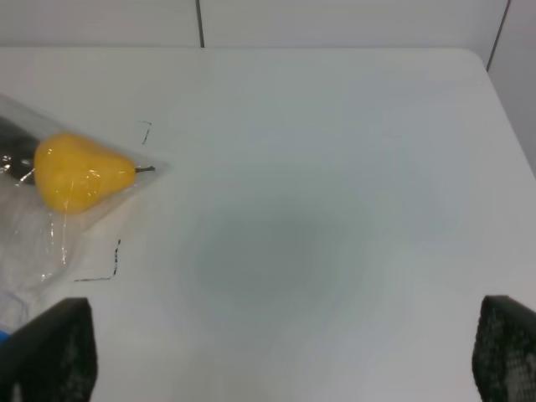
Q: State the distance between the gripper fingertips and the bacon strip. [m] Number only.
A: no bacon strip in this image
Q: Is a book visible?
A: no
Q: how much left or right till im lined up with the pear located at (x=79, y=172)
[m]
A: 0.174 left
